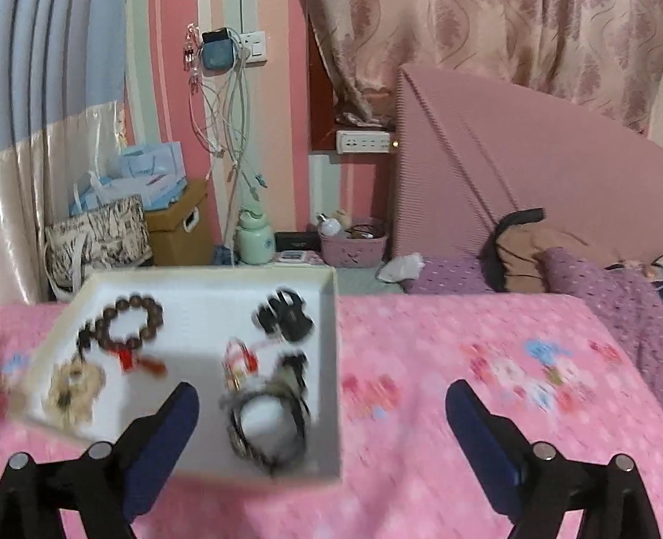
What is the depth separation between the black hair clip at 285,313 and the pink headboard at 532,175, the farther of the two in centimetres? Leave out the unit.

50.9

What is the depth separation between the white shallow tray at 213,281 and the basket at 354,250, the farther of the two in centimetres? Leave out the unit.

55.5

What is the depth separation between the pink bedspread at 426,473 and the green jar at 256,242, the farther of the two in centimetres? Leave out the unit.

72.8

What is the depth separation between the point at 263,435 and the point at 349,351, the farther of the two in centimetres? Leave out the unit.

7.7

What is the depth separation between the point at 315,286 and the point at 76,187, the farther of the two in centimetres? Leave out the unit.

22.4

What depth would a depth sensor at the camera report for the point at 518,403 in centimetres? Leave out the unit.

24.7

